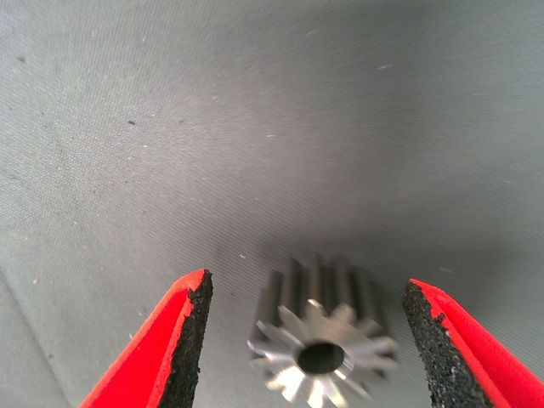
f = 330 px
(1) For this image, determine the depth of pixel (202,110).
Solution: 8.9 centimeters
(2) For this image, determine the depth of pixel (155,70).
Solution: 8.5 centimeters
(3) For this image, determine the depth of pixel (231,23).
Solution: 7.9 centimeters
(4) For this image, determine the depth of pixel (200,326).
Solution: 8.8 centimeters
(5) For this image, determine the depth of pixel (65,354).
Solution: 13.7 centimeters
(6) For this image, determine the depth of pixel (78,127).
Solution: 9.4 centimeters
